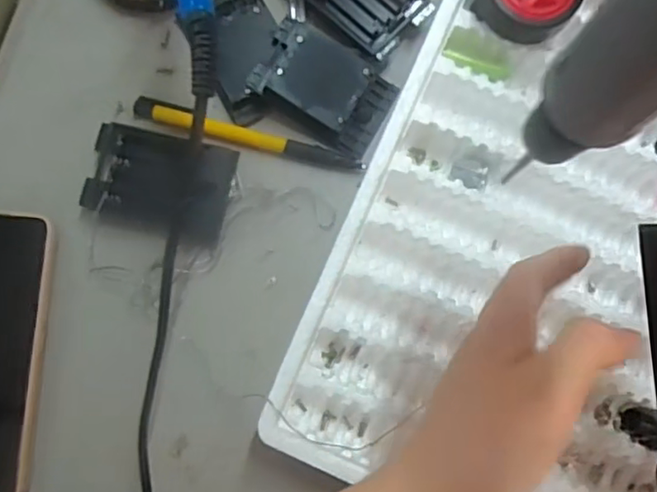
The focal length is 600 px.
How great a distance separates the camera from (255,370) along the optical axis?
1.150ft

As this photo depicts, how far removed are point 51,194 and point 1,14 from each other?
122 millimetres

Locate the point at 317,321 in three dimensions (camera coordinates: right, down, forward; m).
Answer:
(-0.006, 0.042, 0.320)

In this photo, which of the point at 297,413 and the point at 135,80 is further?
the point at 135,80

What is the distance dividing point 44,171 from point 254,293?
0.458 feet

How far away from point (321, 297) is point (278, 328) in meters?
0.053

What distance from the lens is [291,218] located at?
14.53 inches

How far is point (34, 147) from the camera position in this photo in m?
0.351

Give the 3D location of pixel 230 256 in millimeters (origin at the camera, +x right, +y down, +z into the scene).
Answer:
(-59, 7, 363)

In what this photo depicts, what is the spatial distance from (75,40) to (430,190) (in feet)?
0.755

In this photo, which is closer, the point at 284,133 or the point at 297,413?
the point at 297,413

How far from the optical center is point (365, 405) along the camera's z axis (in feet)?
1.057

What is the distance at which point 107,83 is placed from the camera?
0.367 meters

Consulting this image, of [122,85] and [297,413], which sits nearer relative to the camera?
[297,413]

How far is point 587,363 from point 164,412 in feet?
0.770

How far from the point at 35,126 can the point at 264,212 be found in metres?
0.141

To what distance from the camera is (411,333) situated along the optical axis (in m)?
0.352

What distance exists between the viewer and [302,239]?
36.8cm

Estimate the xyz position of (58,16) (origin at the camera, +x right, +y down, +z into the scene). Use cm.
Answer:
(-16.3, -13.7, 37.0)

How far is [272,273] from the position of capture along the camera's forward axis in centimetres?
36.4

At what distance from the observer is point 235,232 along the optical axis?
366 millimetres
